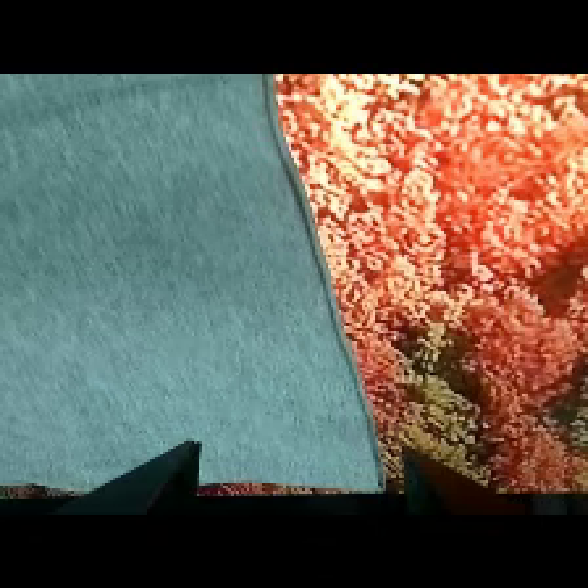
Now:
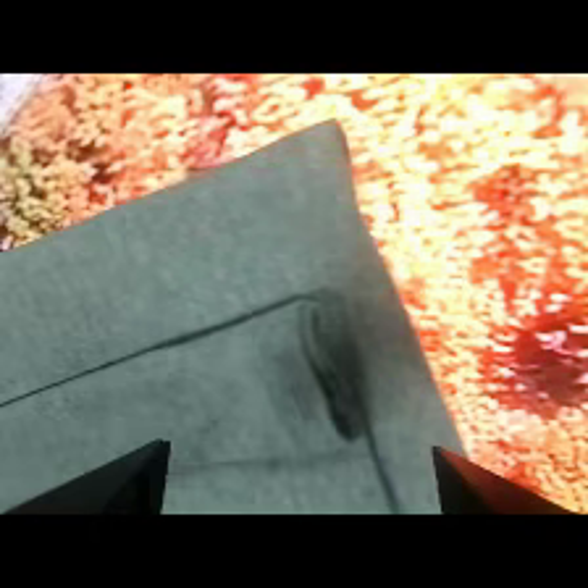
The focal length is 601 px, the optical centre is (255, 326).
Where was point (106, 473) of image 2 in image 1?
on the gripper
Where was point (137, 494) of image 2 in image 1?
on the gripper
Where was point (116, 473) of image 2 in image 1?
on the gripper
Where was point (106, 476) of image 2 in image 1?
on the gripper
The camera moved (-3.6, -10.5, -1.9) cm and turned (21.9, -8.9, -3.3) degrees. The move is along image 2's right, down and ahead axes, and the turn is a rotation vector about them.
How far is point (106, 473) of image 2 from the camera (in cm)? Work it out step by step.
In image 1: it moves with the camera, so can't triangulate
Depth by eye ≈ 13.6 cm
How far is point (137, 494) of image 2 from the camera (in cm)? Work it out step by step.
In image 1: it moves with the camera, so can't triangulate
Depth by eye ≈ 14.1 cm
